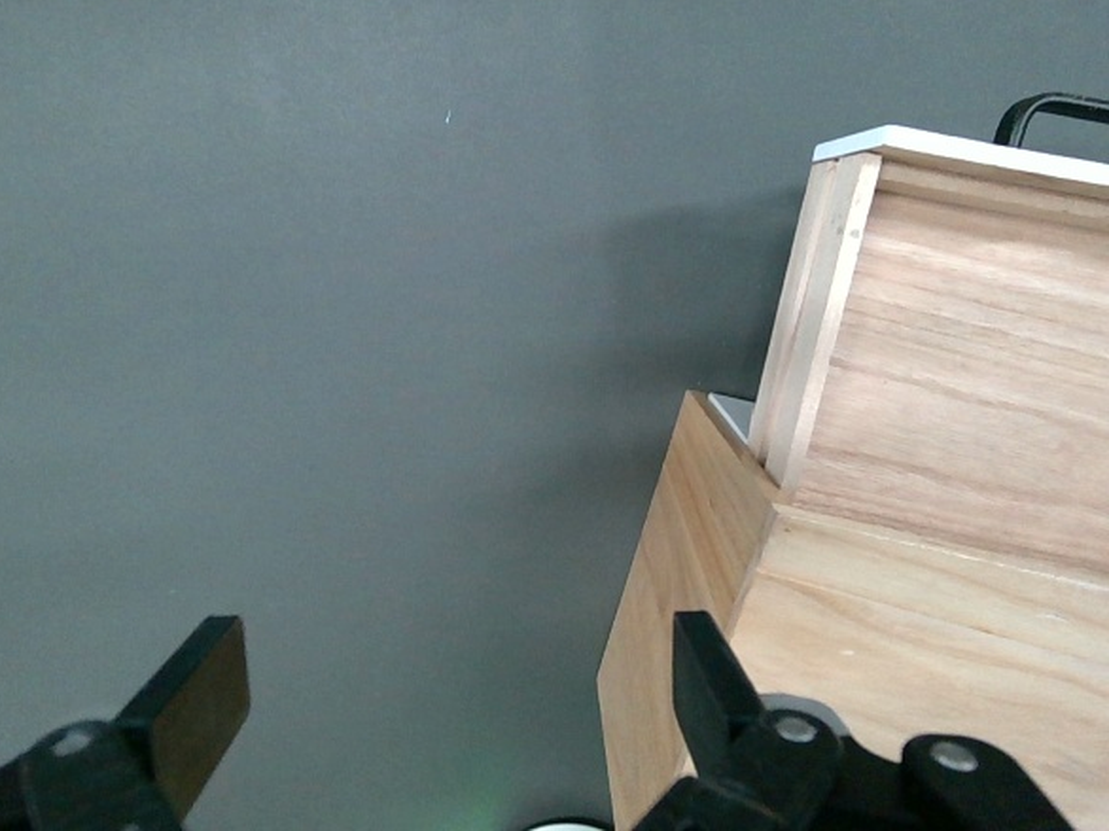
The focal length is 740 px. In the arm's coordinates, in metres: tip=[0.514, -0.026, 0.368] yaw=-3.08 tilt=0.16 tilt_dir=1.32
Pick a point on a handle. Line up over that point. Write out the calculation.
Handle: pixel (1060, 103)
Going straight down, the gripper lands at: (520, 345)
Gap right in the image ≈ 0.263 m
Gap up in the image ≈ 0.142 m
Image right, in the arm's axes = (cos(yaw), sin(yaw)) = (cos(-3.08), sin(-3.08)) = (-0.998, -0.062)
Image up, in the arm's axes = (-sin(yaw), cos(yaw)) = (0.062, -0.998)
Move = gap right × image right + gap up × image up = 0.263 × (-0.998, -0.062) + 0.142 × (0.062, -0.998) = (-0.254, -0.158) m
Goal = tip + move = (0.514, -0.026) + (-0.254, -0.158) = (0.260, -0.184) m
Length of the move = √((-0.254)² + (-0.158)²) = 0.299 m
Lined up already (within 0.02 m)? 0.299 ≥ 0.02, so no
